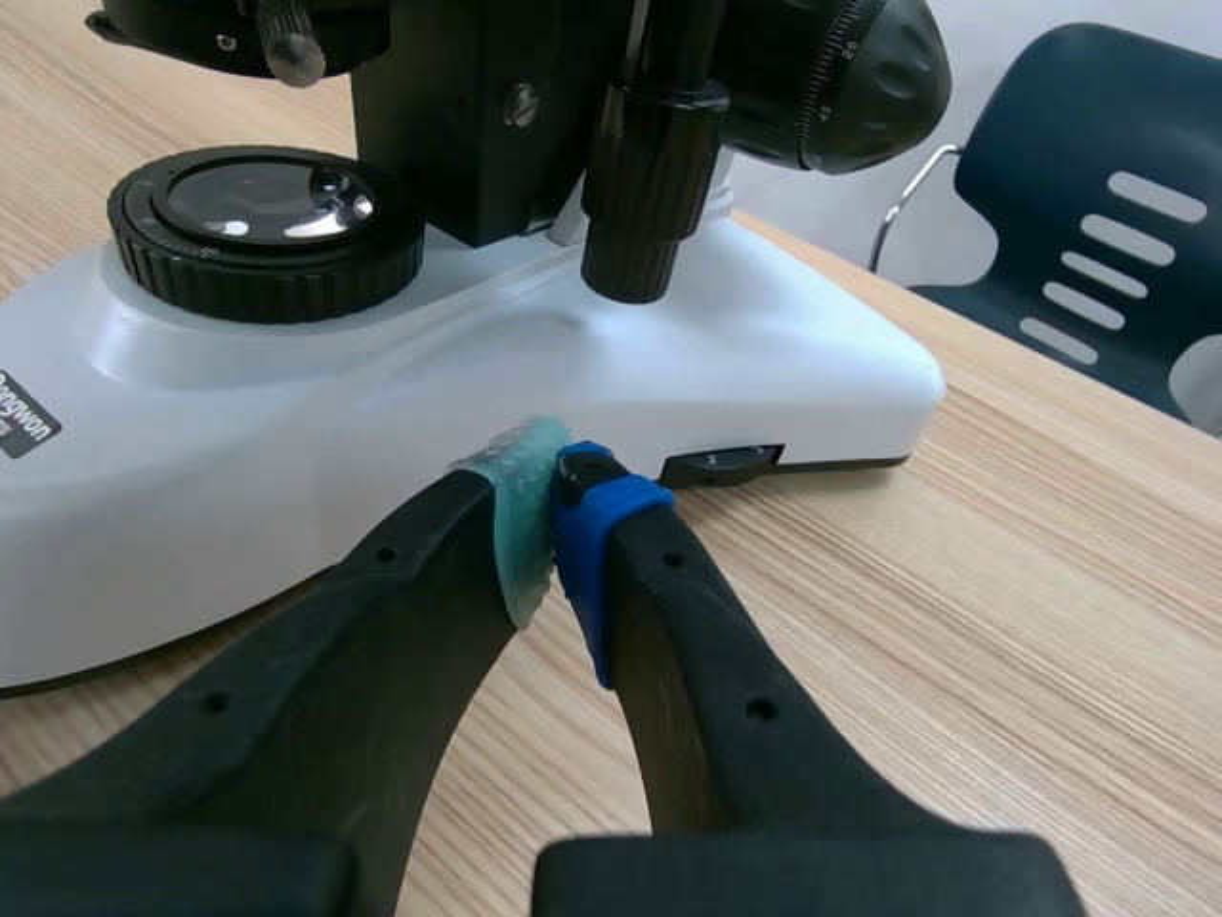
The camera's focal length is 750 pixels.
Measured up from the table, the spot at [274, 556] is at 1.1 in.
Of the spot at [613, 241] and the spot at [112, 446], the spot at [112, 446] is lower.
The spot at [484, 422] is 2.0 in above the table.
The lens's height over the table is 6.6 in.
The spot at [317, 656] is 4.3 in above the table.
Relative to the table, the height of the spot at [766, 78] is 4.8 in.
